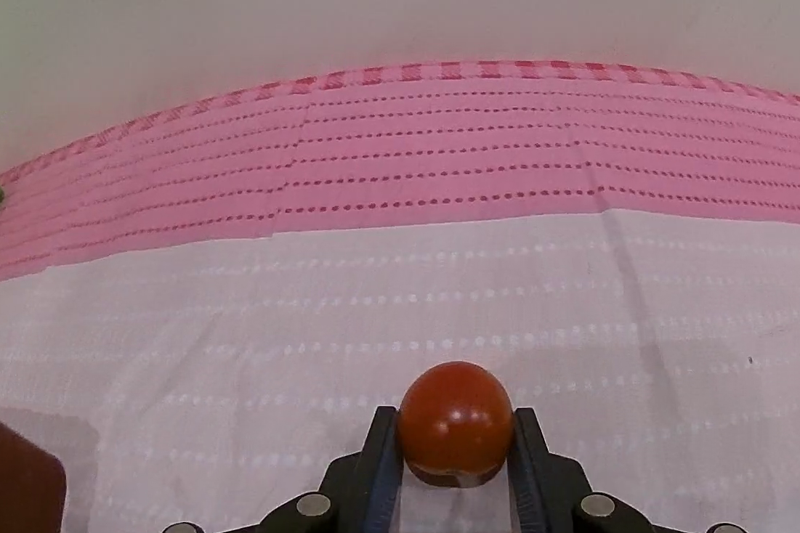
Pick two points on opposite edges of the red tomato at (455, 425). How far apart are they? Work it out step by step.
Physical size ≈ 2.9 cm
Endpoints: (397, 425), (514, 425)
Apparent size = 514 - 397 = 117 px
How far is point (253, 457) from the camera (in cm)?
11.9
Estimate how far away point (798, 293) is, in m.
0.15
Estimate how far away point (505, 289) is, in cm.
15.5
